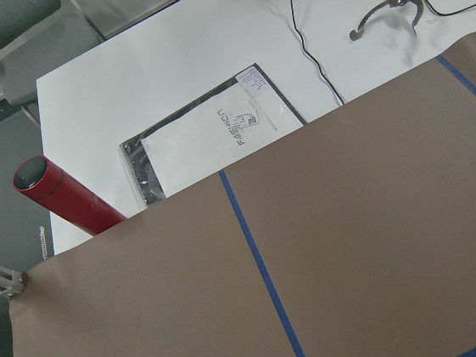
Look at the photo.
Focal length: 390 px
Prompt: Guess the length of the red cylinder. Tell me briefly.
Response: My estimate is 162 mm.

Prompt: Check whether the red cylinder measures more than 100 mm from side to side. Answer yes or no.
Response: no

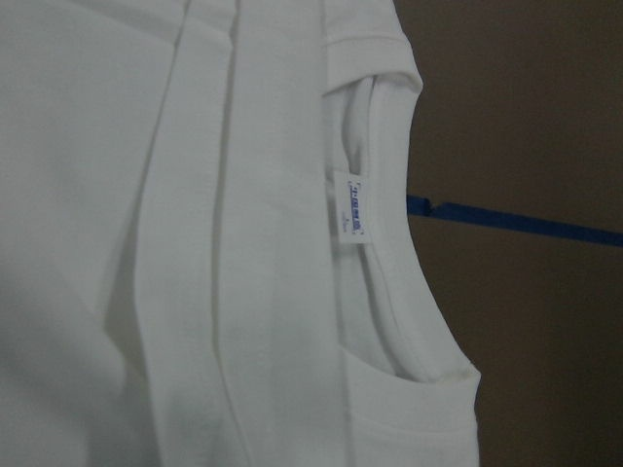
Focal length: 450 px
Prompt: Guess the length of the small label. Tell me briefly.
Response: My estimate is 32 mm.

